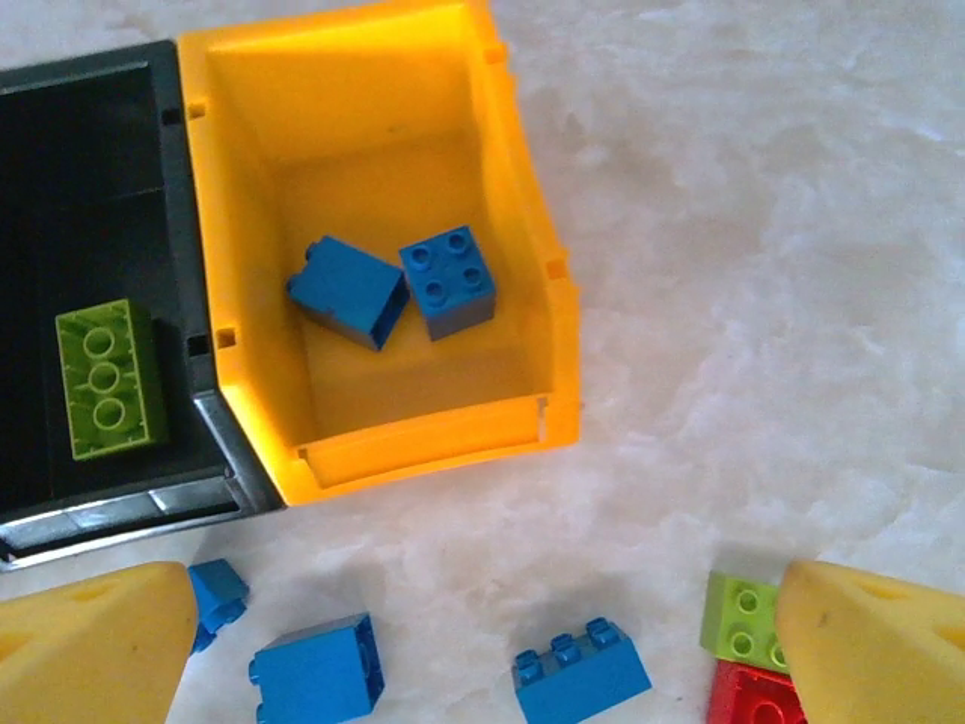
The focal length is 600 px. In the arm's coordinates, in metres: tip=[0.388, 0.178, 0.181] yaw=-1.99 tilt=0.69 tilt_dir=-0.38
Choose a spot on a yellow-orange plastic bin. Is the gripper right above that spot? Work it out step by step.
Yellow-orange plastic bin: pixel (520, 198)
Spot straight below the gripper: (495, 543)
Gap right in the picture ≈ 0.010 m
Gap up in the picture ≈ 0.122 m
Picture right, in the arm's axes = (cos(yaw), sin(yaw)) = (cos(-1.99), sin(-1.99)) = (-0.407, -0.913)
Picture up, in the arm's axes = (-sin(yaw), cos(yaw)) = (0.913, -0.407)
Move = gap right × picture right + gap up × picture up = 0.010 × (-0.407, -0.913) + 0.122 × (0.913, -0.407) = (0.107, -0.059) m
Goal = tip + move = (0.388, 0.178) + (0.107, -0.059) = (0.495, 0.119) m
Length of the move = √(0.107² + (-0.059)²) = 0.122 m
Lined up (within 0.02 m)? 0.122 ≥ 0.02, so no
